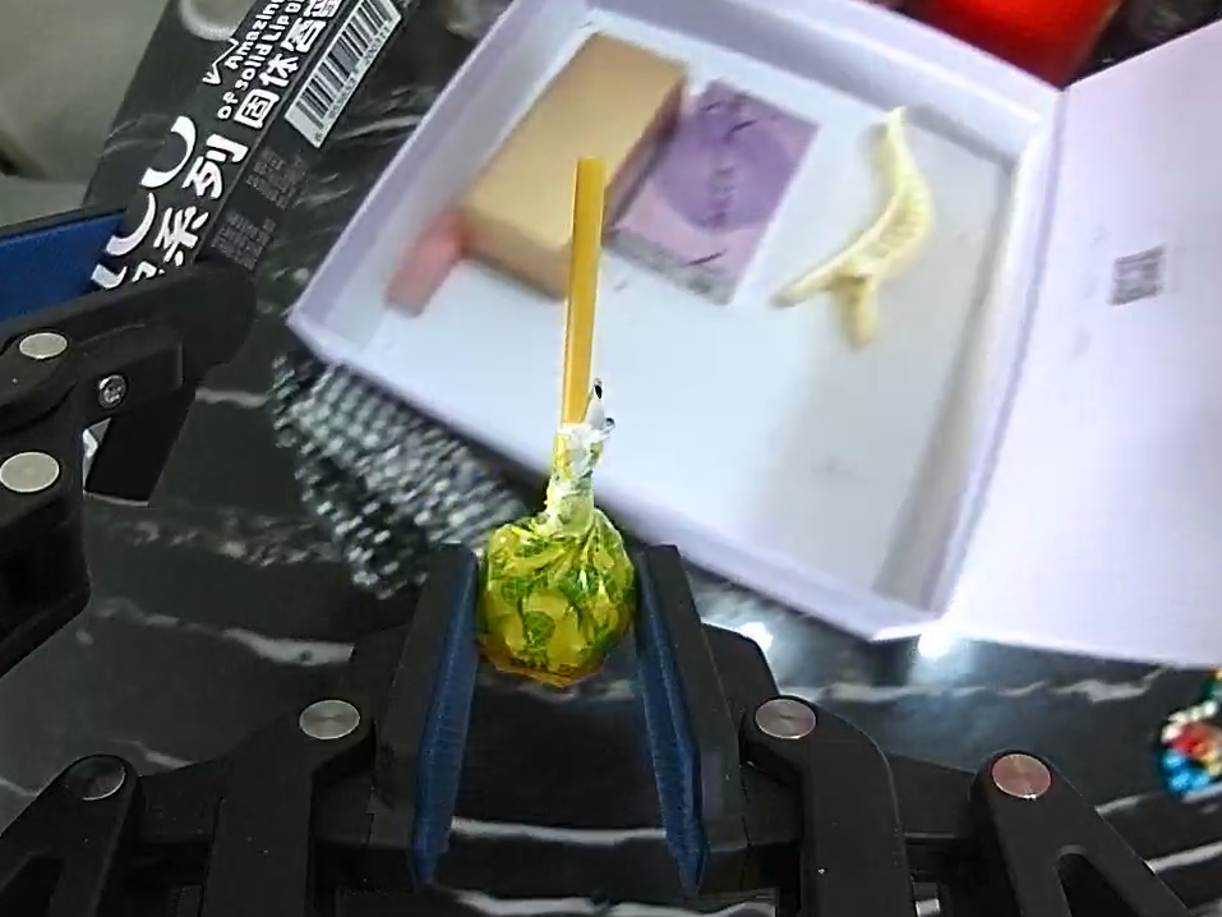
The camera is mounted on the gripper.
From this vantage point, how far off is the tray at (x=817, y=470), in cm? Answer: 27
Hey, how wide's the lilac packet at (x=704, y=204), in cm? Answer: 5
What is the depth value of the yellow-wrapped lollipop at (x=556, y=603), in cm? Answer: 11
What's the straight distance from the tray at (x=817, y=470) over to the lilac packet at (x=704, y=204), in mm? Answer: 108
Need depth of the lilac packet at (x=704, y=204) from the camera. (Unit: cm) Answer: 29
